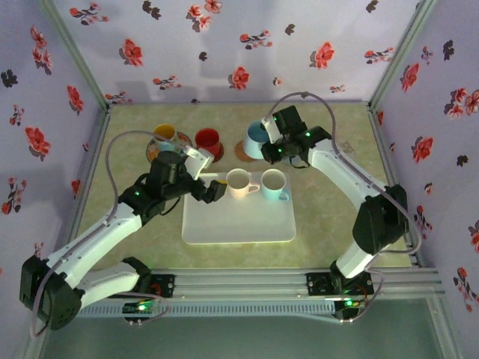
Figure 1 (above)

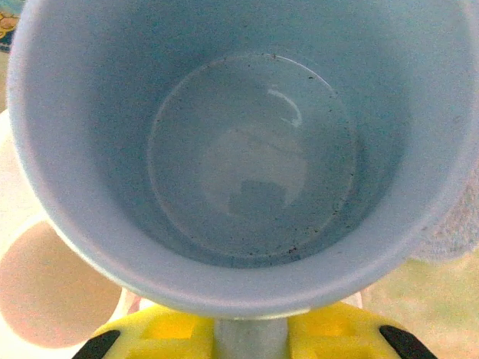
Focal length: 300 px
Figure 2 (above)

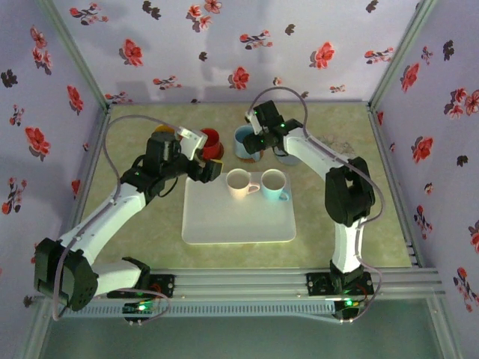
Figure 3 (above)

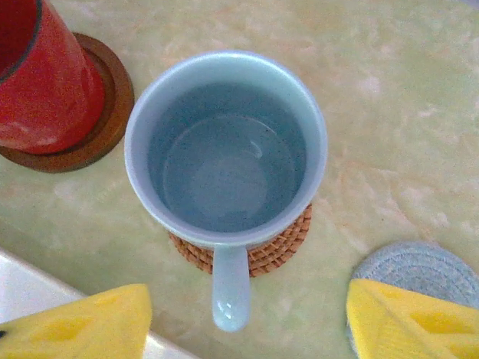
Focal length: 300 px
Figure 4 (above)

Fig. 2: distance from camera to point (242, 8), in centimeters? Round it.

10

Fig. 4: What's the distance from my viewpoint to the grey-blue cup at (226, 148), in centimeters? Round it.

22

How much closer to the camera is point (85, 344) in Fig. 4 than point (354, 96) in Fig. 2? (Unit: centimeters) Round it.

5

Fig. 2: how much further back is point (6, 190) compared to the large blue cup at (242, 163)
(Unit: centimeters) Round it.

16

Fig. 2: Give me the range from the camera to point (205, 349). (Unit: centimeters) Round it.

6

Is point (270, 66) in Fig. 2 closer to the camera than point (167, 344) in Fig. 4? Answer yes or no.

Yes

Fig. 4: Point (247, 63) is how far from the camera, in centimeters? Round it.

14

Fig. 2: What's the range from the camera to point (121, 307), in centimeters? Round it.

17

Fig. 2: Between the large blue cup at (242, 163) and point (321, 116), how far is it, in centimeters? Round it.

4

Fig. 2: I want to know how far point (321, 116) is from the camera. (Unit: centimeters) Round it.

13

